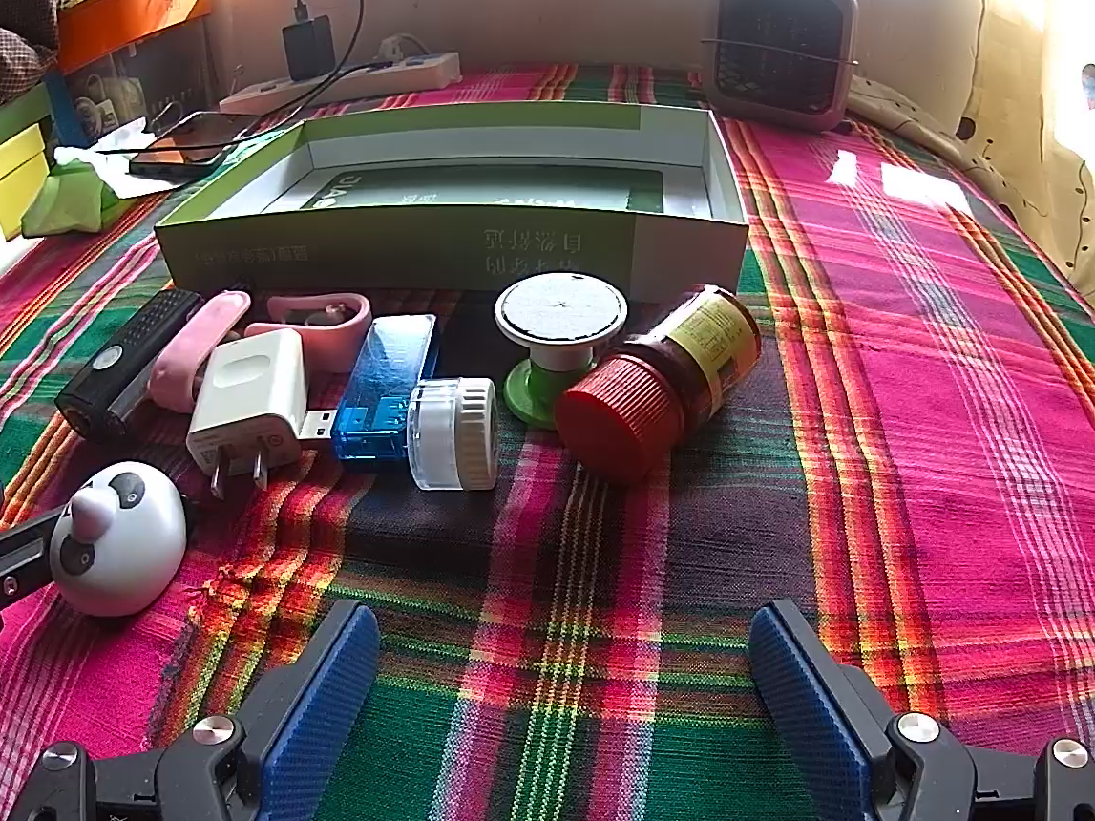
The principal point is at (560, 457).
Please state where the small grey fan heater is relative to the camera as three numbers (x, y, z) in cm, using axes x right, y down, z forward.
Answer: (16.7, -30.6, 33.7)
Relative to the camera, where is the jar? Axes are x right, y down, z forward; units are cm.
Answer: (2.5, -1.8, 13.6)
